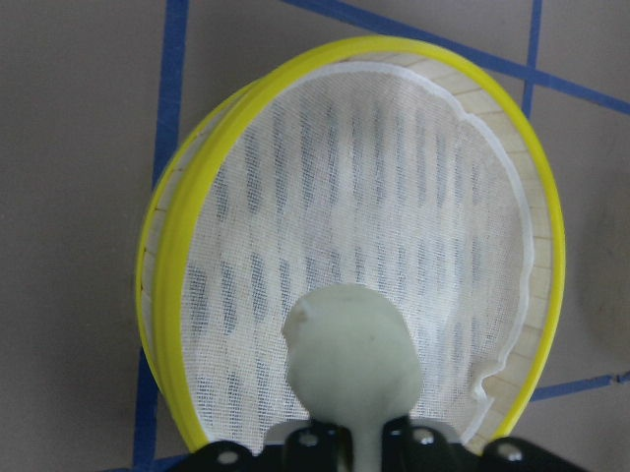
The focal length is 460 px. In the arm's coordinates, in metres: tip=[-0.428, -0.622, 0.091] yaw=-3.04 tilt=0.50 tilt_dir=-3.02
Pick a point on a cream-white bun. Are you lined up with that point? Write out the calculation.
Cream-white bun: at (349, 358)
Where the gripper would land: (284, 351)
Error right in the image ≈ -0.013 m, ignoring height (the point only appears right of the landing spot because of the viewpoint)
Error up in the image ≈ 0.024 m
Image right, in the arm's axes = (cos(yaw), sin(yaw)) = (cos(-3.04), sin(-3.04)) = (-0.995, -0.101)
Image up, in the arm's axes = (-sin(yaw), cos(yaw)) = (0.101, -0.995)
Move = error right * image right + error up * image up = -0.013 * (-0.995, -0.101) + 0.024 * (0.101, -0.995) = (0.015, -0.023) m
Goal = tip + move = (-0.428, -0.622) + (0.015, -0.023) = (-0.413, -0.645) m
Distance to move = sqrt(0.015^2 + (-0.023)^2) = 0.027 m
Lined up (within 0.02 m)? 0.027 >= 0.02, so no
